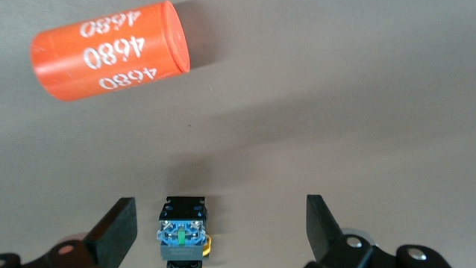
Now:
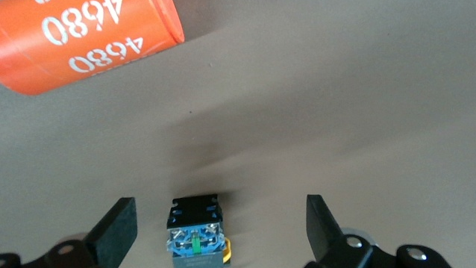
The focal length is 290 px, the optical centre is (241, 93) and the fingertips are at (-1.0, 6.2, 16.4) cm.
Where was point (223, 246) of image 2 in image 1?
[204, 241]
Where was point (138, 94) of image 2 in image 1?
[148, 107]
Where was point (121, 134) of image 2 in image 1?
[130, 137]
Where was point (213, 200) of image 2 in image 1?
[201, 201]
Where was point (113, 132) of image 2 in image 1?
[125, 135]
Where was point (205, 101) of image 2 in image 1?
[202, 117]
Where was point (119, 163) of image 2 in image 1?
[125, 161]
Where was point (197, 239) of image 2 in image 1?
[183, 232]
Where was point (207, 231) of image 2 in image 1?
[191, 227]
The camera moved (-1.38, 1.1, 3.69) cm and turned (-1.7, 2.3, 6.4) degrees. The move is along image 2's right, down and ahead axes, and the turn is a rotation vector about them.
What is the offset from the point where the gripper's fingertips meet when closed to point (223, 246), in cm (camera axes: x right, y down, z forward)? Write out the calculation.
Match in image 1: (204, 241)
Lens distortion: small
Without the rotation = (204, 241) rotated by (1.7, -2.3, -6.4) degrees = (209, 235)
Shift in x = 209 - 223 = -14 px
Pixels from centre = 209 - 241 = -32 px
Depth = (focal length * move right - pixels from centre * move ahead) / shift = (290 * (-1.38) - (-32) * 3.69) / (-14) = (-400.2 - (-118.08)) / (-14) = -282.12 / (-14) = 20.2 cm
Right of the camera = (x - centre x) * depth / focal length = (223 - 241) * 20.2 / 290 = -1.3 cm
Down from the camera = (y - centre y) * depth / focal length = (246 - 93) * 20.2 / 290 = 10.7 cm
From the fingertips = (right, down, depth) - fingertips = (-1.3, 10.7, 20.2) - (-1.0, 6.2, 16.4) = (-0.3, 4.5, 3.8) cm
Between the fingers? no
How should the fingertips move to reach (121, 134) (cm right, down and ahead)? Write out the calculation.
Match in image 1: (130, 137)
Lens distortion: small
Without the rotation = (130, 137) rotated by (1.7, -2.3, -6.4) degrees = (122, 142)
Shift in y = 142 - 134 = 8 px, too small to triangulate
Depth by eye ≈ 18.4 cm
Right of the camera = (x - centre x) * depth / focal length = (121 - 241) * 18.4 / 290 = -7.6 cm
Down from the camera = (y - centre y) * depth / focal length = (134 - 93) * 18.4 / 290 = 2.6 cm
From the fingertips = (right, down, depth) - fingertips = (-7.6, 2.6, 18.4) - (-1.0, 6.2, 16.4) = (-6.6, -3.6, 2.0) cm
Between the fingers? no
